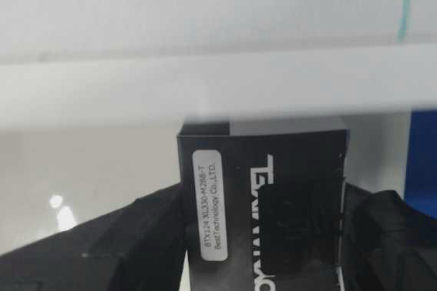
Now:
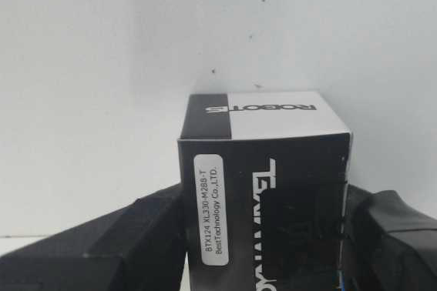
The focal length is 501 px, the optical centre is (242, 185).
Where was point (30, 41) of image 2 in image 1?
out of view
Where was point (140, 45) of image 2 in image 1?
out of view
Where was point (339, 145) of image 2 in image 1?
moved
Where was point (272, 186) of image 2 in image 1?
moved
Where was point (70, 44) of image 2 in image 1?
out of view
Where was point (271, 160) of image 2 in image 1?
moved
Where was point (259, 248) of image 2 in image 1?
moved
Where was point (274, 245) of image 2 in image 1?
moved
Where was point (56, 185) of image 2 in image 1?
out of view
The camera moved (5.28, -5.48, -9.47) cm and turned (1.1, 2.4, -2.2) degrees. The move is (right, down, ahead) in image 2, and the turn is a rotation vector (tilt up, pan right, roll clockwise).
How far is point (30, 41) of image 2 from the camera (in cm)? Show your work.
In image 1: out of view, so can't triangulate
Estimated depth ≈ 17.5 cm
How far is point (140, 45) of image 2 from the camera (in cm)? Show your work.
In image 1: out of view, so can't triangulate
Estimated depth ≈ 17.7 cm
